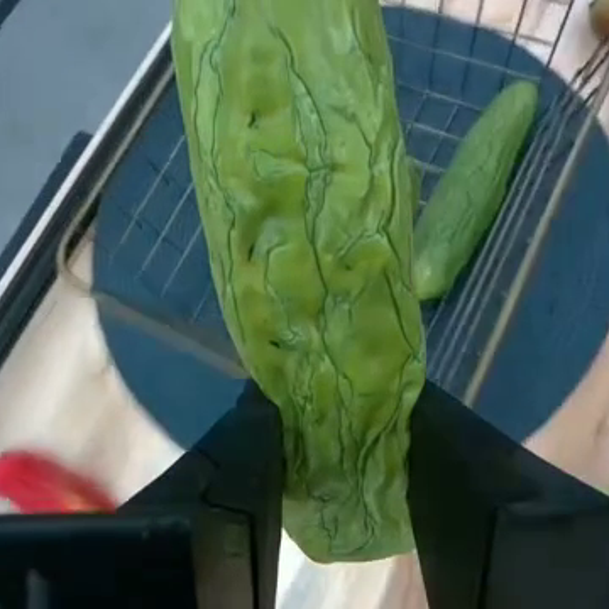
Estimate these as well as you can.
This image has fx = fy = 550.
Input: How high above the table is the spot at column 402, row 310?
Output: ~28.4 cm
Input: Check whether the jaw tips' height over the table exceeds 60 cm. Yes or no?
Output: no
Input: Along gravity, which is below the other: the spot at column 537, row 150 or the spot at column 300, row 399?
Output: the spot at column 537, row 150
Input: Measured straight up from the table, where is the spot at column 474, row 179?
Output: ~3.7 cm
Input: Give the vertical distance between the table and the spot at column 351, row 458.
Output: ~27.1 cm
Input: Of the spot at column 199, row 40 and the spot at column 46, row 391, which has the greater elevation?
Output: the spot at column 199, row 40
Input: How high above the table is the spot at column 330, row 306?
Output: ~28.7 cm
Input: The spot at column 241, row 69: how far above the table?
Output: ~30.4 cm
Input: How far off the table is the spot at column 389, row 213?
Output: ~29.1 cm
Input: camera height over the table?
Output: ~36.9 cm
